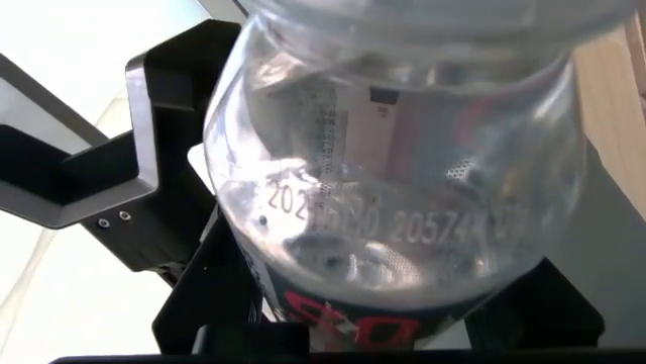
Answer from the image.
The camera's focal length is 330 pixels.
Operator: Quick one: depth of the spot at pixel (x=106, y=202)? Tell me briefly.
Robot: The depth of the spot at pixel (x=106, y=202) is 22.0 centimetres.
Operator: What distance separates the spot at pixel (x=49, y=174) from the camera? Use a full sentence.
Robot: Relative to the camera, the spot at pixel (x=49, y=174) sits at a depth of 23.6 centimetres.
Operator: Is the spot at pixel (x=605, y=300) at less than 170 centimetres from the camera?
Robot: Yes.
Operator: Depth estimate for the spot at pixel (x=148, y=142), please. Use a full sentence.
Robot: The photo places the spot at pixel (x=148, y=142) at a depth of 19.2 centimetres.
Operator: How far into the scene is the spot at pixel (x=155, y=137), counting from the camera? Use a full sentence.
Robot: The spot at pixel (x=155, y=137) is at a depth of 18.9 centimetres.
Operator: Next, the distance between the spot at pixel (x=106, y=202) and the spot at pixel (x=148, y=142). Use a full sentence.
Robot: The distance of the spot at pixel (x=106, y=202) from the spot at pixel (x=148, y=142) is about 6.4 centimetres.
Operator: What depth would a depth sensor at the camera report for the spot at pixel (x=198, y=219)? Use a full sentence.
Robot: The distance from the camera to the spot at pixel (x=198, y=219) is 25.8 centimetres.
